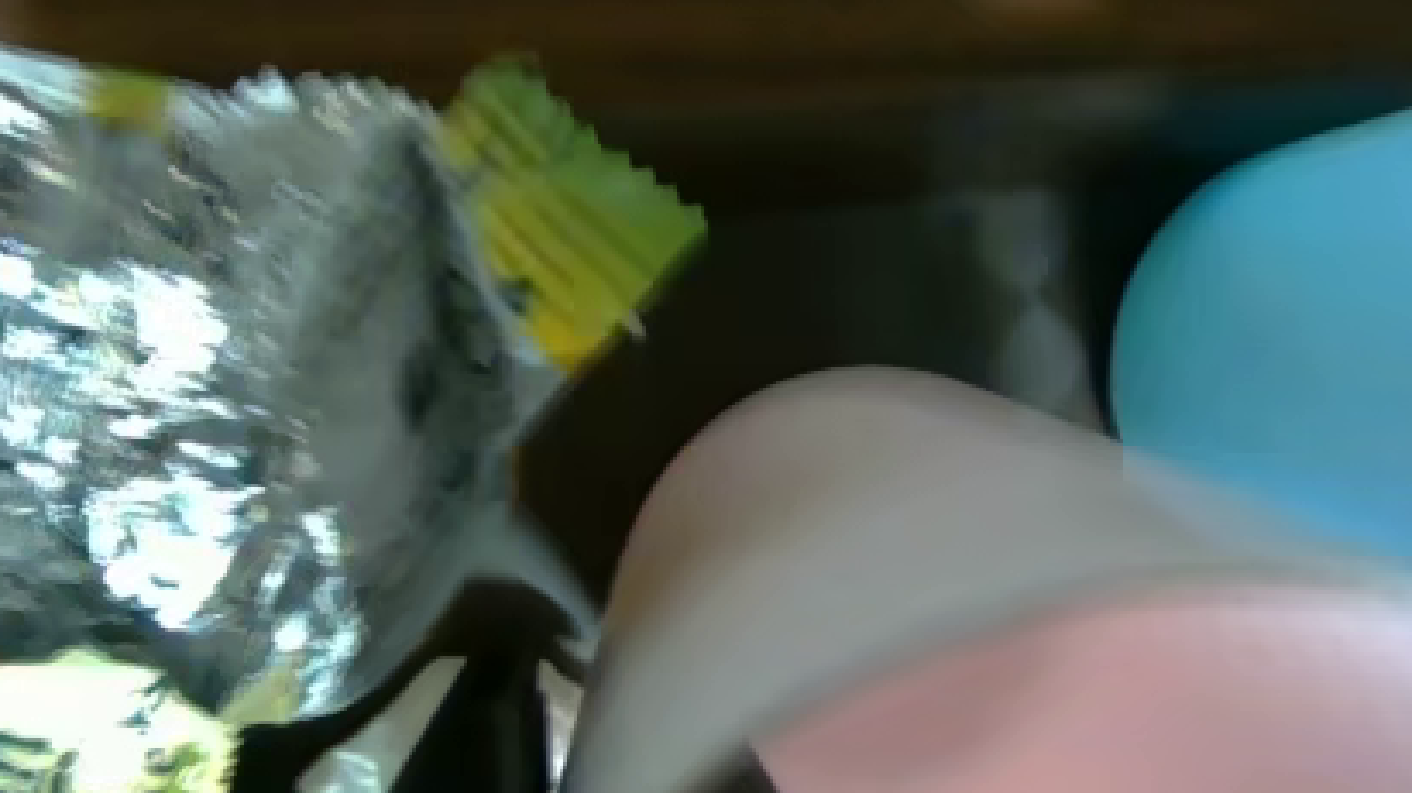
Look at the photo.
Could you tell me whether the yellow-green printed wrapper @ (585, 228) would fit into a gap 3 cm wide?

yes

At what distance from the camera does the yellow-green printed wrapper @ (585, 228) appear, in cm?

7.4

